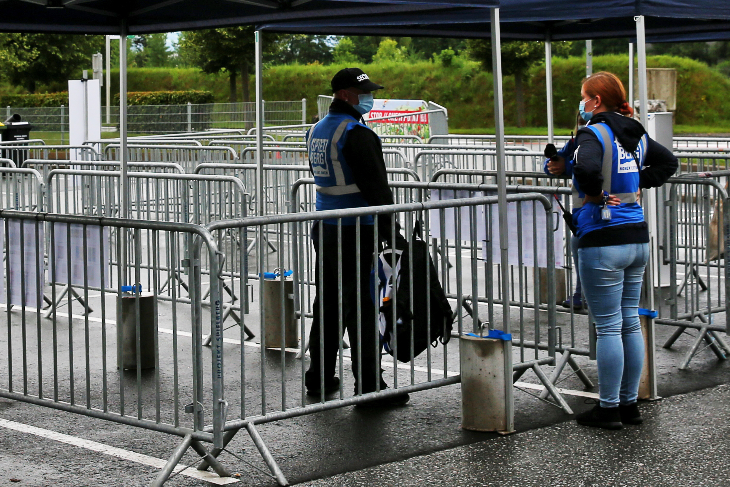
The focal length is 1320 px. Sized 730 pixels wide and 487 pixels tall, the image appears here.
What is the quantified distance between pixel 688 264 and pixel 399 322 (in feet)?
10.4

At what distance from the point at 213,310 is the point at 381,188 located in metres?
1.85

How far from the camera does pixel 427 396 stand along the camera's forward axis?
8.34 m

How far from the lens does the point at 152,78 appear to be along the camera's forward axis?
6712cm

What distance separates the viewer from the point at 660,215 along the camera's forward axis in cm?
938

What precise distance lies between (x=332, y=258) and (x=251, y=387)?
1.31 metres

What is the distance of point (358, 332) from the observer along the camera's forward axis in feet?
23.4

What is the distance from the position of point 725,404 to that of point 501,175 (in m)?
1.91

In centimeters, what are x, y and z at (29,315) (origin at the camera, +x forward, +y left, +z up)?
(1086, 276, -59)

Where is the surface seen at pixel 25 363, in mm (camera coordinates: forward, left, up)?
(6753, 1735, -611)

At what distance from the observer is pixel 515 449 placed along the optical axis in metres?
7.05

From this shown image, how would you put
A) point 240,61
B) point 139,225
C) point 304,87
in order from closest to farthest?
point 139,225 < point 240,61 < point 304,87

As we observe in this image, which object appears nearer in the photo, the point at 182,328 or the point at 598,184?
the point at 598,184

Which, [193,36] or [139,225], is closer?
[139,225]

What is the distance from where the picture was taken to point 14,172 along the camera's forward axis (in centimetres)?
1287

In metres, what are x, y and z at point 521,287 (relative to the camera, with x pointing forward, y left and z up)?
(7.94, -0.93, -0.26)

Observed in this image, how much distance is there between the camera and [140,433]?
7.44m

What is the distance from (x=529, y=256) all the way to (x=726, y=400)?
1620 millimetres

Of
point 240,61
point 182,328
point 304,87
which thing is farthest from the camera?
point 304,87

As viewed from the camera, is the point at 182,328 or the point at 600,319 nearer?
the point at 600,319

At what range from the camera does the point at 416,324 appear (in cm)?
755

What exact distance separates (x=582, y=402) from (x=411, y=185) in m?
1.92

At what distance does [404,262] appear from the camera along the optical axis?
749 centimetres
